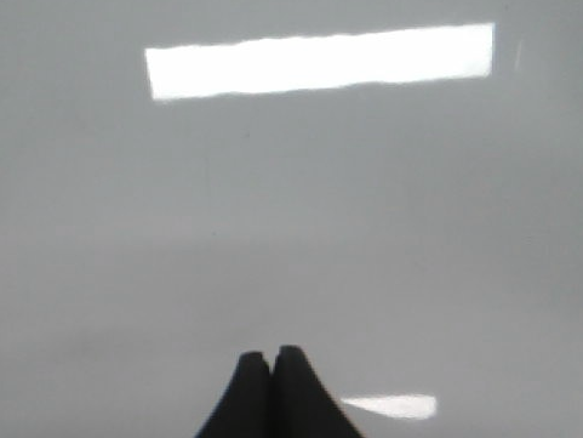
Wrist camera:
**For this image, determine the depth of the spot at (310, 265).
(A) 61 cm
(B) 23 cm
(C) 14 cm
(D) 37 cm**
B

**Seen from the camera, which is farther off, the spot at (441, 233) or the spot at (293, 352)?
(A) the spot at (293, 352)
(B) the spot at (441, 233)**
B

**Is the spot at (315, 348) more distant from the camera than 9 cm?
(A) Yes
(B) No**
A

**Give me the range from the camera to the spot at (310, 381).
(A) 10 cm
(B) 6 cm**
A

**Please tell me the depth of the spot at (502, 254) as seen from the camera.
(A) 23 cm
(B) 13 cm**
A

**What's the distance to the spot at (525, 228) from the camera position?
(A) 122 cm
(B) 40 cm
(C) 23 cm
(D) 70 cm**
C

